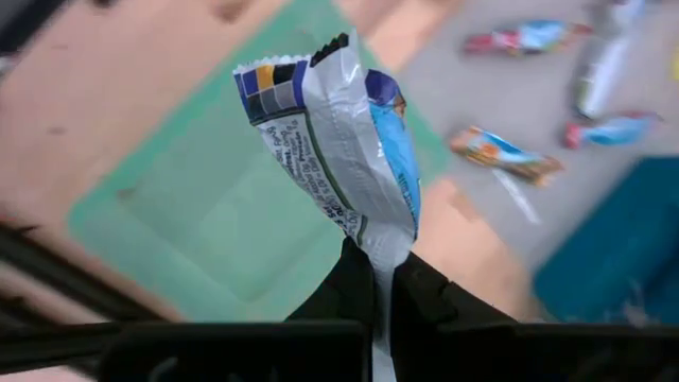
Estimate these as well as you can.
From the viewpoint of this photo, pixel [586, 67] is 0.397 metres away.
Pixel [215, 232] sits 0.341 metres from the camera.
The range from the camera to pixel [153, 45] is 0.292 metres.
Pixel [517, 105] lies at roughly 0.388 metres from the camera.
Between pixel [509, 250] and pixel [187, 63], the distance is 0.421 metres.
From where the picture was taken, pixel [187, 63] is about 0.302 metres away.
